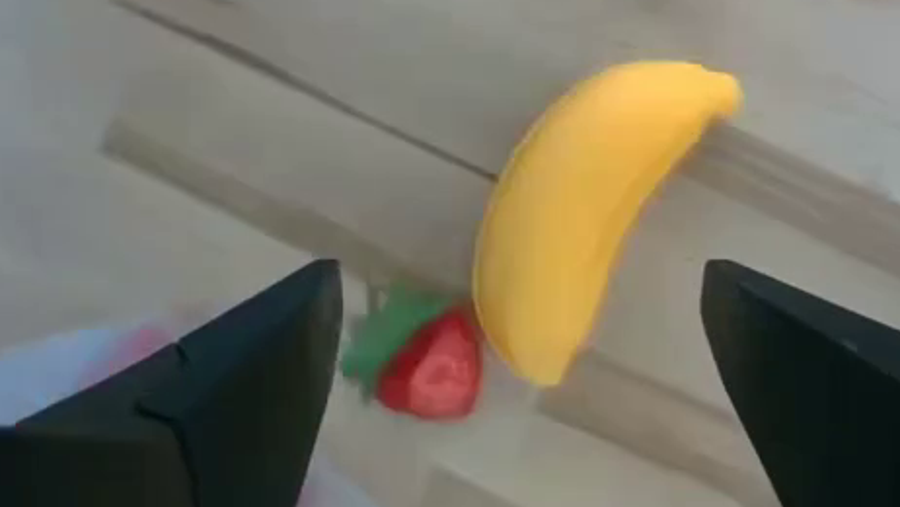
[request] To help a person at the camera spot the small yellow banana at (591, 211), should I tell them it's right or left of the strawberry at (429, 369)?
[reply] right
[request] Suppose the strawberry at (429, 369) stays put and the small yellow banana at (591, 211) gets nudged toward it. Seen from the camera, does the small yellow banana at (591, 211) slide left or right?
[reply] left
